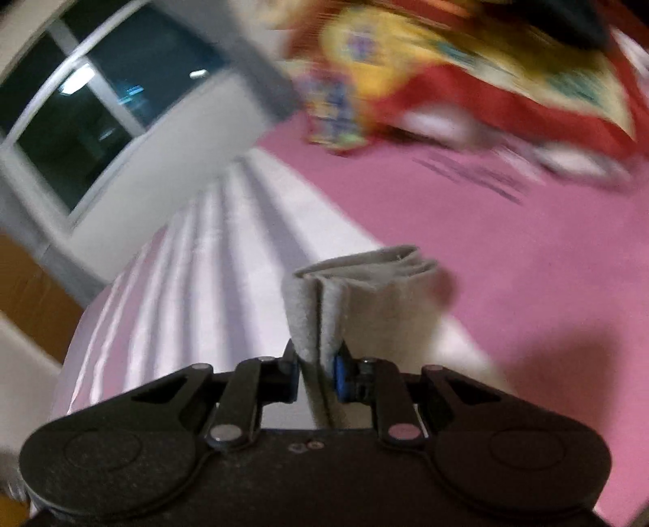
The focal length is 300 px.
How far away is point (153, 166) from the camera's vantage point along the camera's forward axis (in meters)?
1.678

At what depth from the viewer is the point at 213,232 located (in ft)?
2.272

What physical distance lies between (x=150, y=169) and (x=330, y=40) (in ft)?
5.583

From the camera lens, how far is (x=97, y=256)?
175.7cm

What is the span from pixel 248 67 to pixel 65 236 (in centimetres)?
172.9

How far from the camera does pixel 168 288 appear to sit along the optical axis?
2.050 feet

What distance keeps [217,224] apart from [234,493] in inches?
28.67

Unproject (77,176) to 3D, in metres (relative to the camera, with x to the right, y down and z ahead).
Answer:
(-1.673, -0.686, 1.521)

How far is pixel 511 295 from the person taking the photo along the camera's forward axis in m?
0.201

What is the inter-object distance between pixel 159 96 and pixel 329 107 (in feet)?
5.375

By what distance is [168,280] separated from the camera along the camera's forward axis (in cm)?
67.1

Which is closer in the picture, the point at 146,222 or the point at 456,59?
the point at 456,59

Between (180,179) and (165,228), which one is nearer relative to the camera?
(165,228)

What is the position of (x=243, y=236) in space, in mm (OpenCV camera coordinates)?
(-139, -73, 556)

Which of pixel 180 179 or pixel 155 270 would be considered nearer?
pixel 155 270

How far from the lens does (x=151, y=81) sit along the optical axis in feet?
4.724

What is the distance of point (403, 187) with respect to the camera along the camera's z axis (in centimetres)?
38.6
